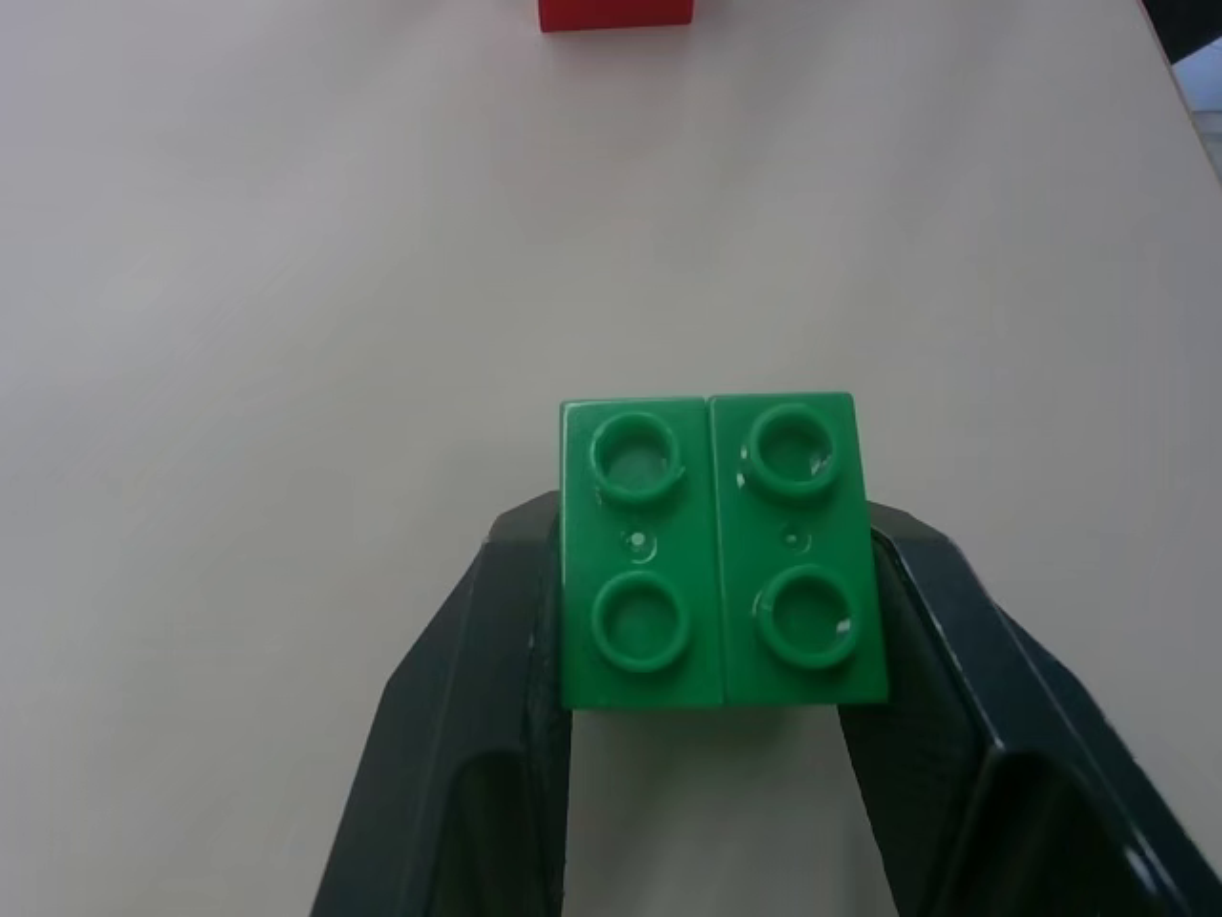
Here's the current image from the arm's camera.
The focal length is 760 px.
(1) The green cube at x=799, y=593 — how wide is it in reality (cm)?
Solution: 1.6 centimetres
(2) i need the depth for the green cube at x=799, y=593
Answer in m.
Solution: 0.076 metres
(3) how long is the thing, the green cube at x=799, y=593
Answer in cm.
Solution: 3.1 centimetres
